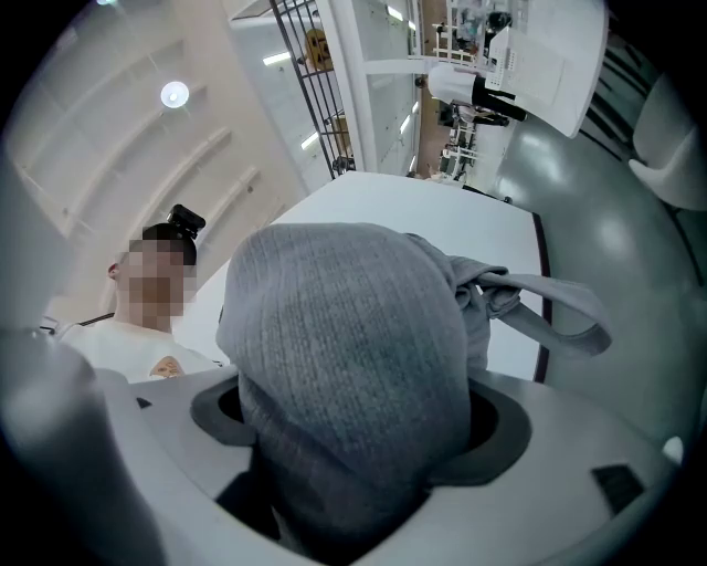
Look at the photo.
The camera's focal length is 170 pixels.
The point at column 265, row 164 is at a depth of 15 feet.
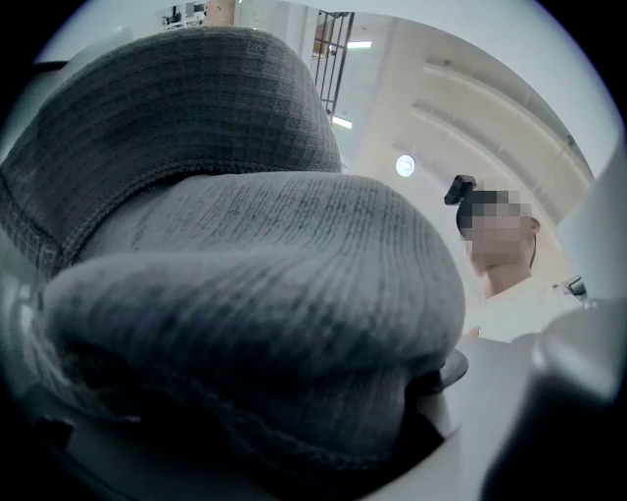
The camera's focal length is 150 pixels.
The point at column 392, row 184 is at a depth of 15 feet.
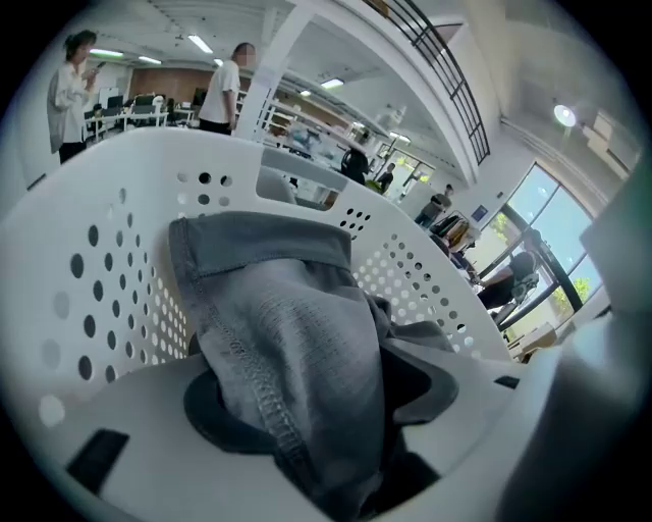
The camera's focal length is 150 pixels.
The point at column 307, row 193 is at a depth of 9 feet.
